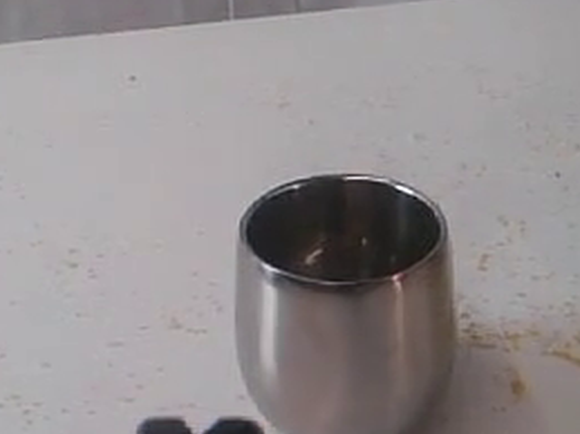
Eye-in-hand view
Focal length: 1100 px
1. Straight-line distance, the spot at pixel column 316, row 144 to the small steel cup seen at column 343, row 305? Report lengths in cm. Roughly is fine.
Roughly 24 centimetres in a straight line.
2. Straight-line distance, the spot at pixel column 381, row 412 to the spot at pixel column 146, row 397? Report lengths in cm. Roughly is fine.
Roughly 9 centimetres in a straight line.
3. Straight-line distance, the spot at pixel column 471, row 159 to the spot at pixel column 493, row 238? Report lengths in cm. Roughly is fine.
Roughly 7 centimetres in a straight line.
